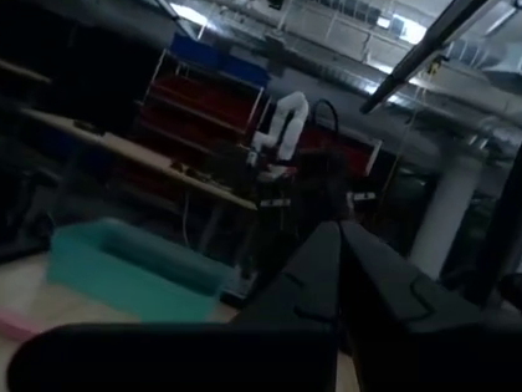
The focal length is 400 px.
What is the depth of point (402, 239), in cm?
469.2
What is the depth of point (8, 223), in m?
2.145
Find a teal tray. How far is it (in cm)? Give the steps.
Pixel: (121, 265)
Edge pixels: (54, 237), (215, 305)
Span in the image = √((215 - 54)² + (305 - 237)²) = 175 px
Actual span ≈ 25.5 cm
Distance from the camera = focal length · actual span / span in the image = 400 · 25.5 / 175 = 58.3 cm
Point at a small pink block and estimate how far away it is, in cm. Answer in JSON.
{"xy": [3, 322], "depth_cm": 43.3}
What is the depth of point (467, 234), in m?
4.707
